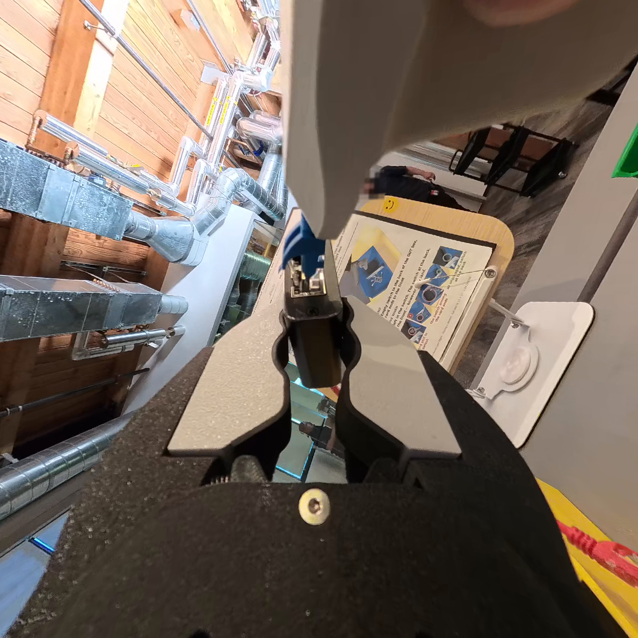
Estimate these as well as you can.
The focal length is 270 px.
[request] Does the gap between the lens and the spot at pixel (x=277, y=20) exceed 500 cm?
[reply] no
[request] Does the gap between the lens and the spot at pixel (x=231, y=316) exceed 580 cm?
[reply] no
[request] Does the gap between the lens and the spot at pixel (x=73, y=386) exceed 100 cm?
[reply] yes
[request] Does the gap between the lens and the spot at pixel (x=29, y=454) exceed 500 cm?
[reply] no
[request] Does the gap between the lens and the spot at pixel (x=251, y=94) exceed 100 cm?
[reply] yes
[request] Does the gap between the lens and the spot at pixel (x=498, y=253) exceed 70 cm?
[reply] no
